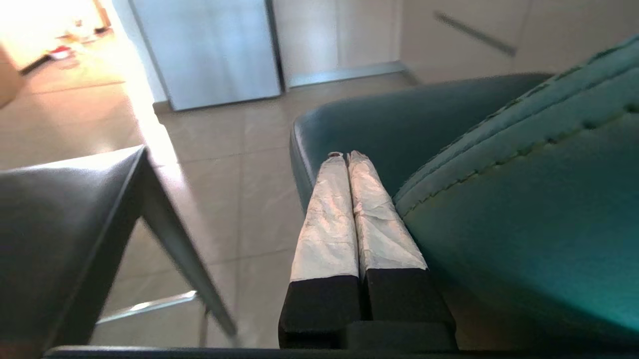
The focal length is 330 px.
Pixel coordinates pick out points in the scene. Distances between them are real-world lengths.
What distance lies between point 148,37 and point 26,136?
0.930 metres

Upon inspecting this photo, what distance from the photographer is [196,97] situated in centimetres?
181.3

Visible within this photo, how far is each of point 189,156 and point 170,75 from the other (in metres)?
0.513

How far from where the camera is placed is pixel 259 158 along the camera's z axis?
4.822ft

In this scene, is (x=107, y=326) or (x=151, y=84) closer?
(x=107, y=326)

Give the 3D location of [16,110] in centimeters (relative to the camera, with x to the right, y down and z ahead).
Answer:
(-191.3, -46.3, 200.3)

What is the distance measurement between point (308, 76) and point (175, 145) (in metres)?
0.924

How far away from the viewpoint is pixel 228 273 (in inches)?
39.48

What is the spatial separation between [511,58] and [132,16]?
61.71 inches

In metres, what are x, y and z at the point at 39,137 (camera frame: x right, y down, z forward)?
(-1.534, -0.255, 1.737)

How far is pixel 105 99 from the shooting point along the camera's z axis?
204.1 cm

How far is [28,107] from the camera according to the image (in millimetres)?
2018

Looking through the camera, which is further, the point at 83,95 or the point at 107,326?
the point at 83,95

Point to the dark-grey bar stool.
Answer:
(60, 224)

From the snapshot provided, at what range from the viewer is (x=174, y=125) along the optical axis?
173.7 cm

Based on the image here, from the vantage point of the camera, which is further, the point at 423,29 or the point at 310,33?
the point at 310,33

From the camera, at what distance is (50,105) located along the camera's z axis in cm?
202.5

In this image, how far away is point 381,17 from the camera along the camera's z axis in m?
1.754
